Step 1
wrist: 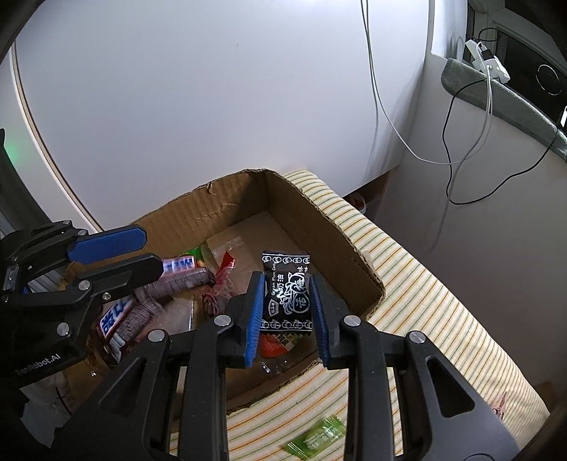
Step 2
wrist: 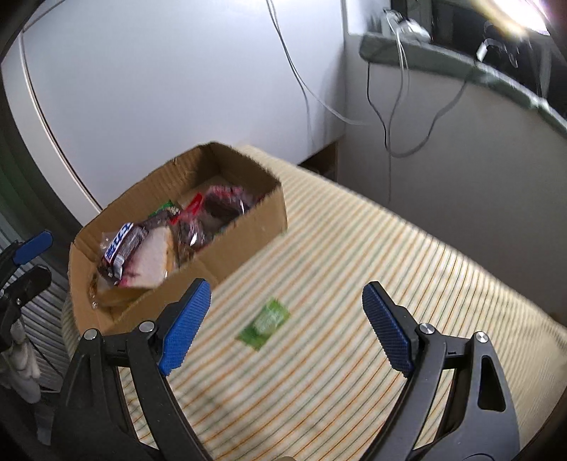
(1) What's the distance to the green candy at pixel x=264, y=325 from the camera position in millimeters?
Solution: 177mm, roughly.
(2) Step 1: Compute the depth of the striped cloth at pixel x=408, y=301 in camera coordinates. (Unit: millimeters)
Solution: It's about 173mm away.
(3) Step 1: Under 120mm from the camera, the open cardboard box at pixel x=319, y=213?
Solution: No.
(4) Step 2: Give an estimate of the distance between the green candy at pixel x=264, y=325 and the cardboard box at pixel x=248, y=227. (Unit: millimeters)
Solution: Close to 88mm.
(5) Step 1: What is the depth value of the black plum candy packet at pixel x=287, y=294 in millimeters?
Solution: I'd estimate 113mm.
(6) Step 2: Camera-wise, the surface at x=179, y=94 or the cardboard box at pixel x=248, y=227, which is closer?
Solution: Pretty sure it's the cardboard box at pixel x=248, y=227.
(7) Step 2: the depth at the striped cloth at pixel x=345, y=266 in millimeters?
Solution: It's 209mm away.
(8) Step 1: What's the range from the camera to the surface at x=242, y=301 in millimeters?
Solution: Somewhere near 93mm.
